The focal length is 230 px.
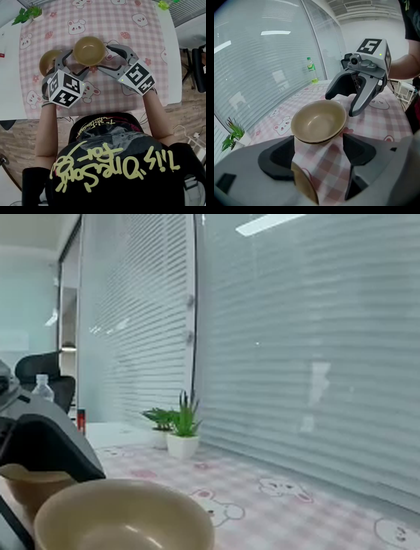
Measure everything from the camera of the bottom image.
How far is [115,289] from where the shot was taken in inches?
39.97

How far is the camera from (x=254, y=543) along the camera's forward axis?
0.646 feet

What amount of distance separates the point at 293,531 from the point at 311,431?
0.772ft

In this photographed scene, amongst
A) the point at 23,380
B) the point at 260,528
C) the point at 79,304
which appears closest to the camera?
the point at 260,528

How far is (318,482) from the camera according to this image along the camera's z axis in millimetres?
400

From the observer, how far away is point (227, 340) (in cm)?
58.4

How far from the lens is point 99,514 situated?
0.142 meters

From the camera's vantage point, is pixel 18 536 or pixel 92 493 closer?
pixel 18 536

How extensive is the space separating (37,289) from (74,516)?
2651 mm

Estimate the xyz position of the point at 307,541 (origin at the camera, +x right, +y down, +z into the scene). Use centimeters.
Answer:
(11.7, 15.6, 21.2)

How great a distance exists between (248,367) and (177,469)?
278 mm

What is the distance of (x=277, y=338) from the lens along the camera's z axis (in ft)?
1.646

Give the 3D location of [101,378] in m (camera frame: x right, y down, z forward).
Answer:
(-0.534, -0.040, 1.086)

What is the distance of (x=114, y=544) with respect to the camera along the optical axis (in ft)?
0.433

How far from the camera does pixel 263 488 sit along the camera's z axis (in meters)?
0.344

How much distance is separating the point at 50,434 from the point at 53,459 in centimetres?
2.9

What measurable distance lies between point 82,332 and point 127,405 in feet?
2.582

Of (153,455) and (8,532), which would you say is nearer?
(8,532)

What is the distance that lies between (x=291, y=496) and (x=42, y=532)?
1.107 ft

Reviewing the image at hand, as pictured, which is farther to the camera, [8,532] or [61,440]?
[61,440]

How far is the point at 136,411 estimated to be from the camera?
0.829 meters

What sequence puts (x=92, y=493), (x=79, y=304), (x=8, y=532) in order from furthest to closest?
(x=79, y=304) → (x=92, y=493) → (x=8, y=532)

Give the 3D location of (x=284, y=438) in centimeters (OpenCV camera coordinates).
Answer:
(15.3, 10.6, 46.9)
